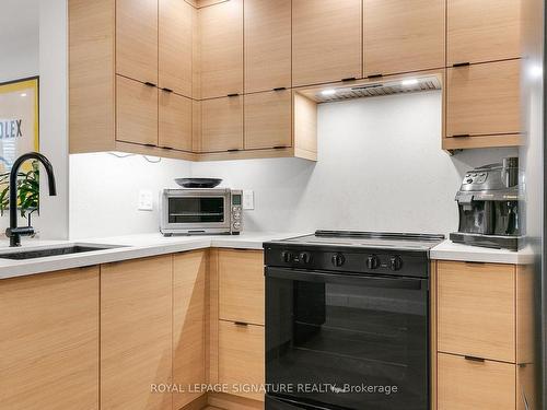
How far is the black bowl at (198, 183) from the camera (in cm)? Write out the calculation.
Edge pixels: (175, 182), (221, 182)
Actual size ~ 28.7 cm
Size in pixels = 221 - 175 = 46 px
Focal length ~ 430 px
Depth = focal length * actual size / size in pixels = 430 * 28.7 / 46 = 268.3 cm
